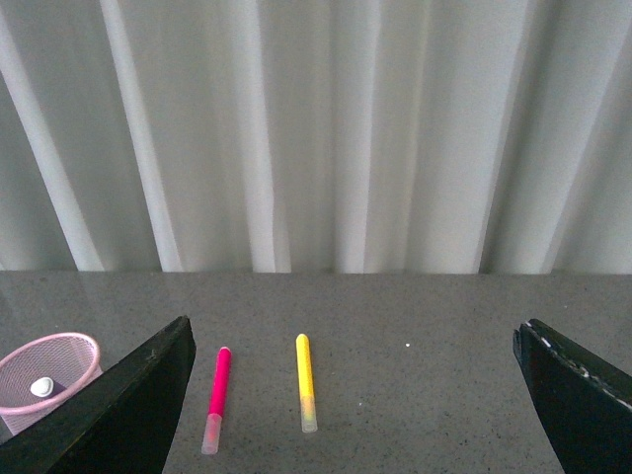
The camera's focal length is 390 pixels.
Depth of the spot at (x=151, y=148) from the viewer?
Answer:
21.1 inches
Measure how far the spot at (x=111, y=34) and the spot at (x=316, y=332) are from each other.
Answer:
17.6 inches
distance camera the spot at (x=346, y=145)
Answer:
22.1 inches
Camera distance of the spot at (x=161, y=312)?
Answer:
22.3 inches
What's farther from the viewpoint: the spot at (x=64, y=238) or the spot at (x=316, y=332)?
Answer:
the spot at (x=64, y=238)
Is the spot at (x=111, y=34) less than 40 inches away from where the picture was taken?
Answer:
yes
How far does the camera sit from the spot at (x=289, y=284)?
Answer:
24.7 inches
